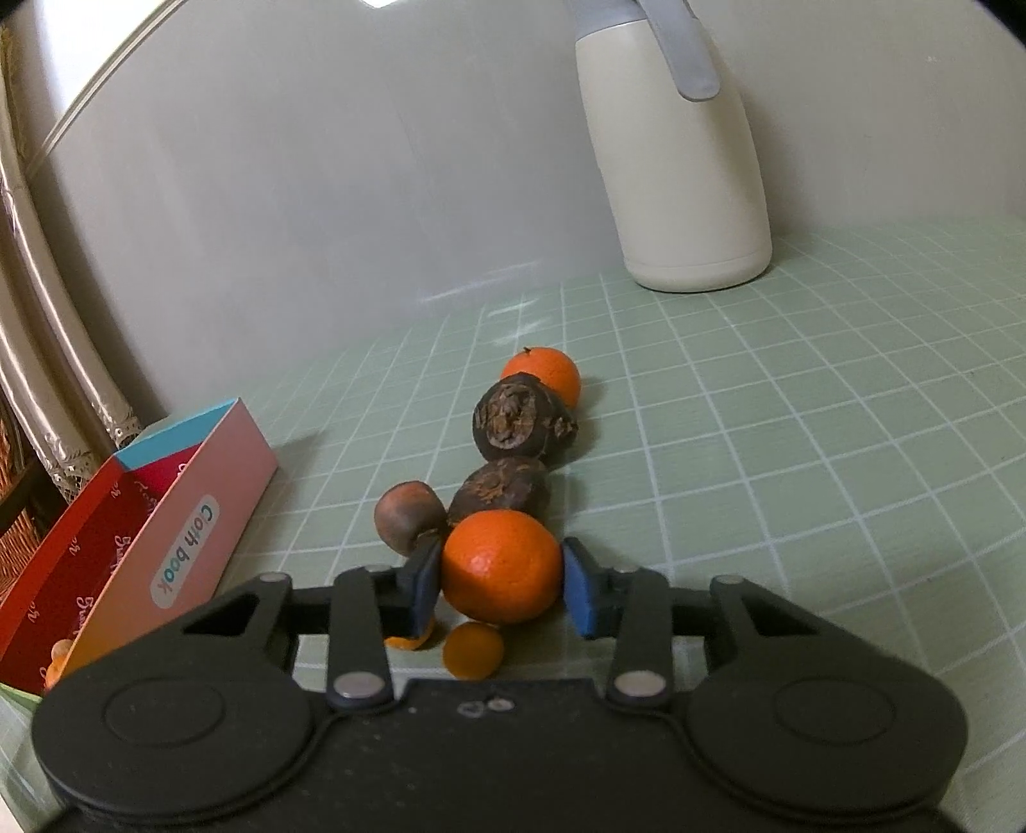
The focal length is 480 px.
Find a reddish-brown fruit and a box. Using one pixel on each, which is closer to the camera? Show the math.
Reddish-brown fruit: at (406, 516), depth ~ 17.8 cm
Box: at (193, 513), depth ~ 21.1 cm
Compare the depths: 17.8 < 21.1
Closer to the camera: reddish-brown fruit
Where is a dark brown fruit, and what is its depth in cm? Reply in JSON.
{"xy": [501, 494], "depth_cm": 16.9}
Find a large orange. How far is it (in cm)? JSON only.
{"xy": [502, 568], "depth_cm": 11.9}
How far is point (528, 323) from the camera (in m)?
0.373
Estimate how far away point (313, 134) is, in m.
0.392
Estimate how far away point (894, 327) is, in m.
0.206
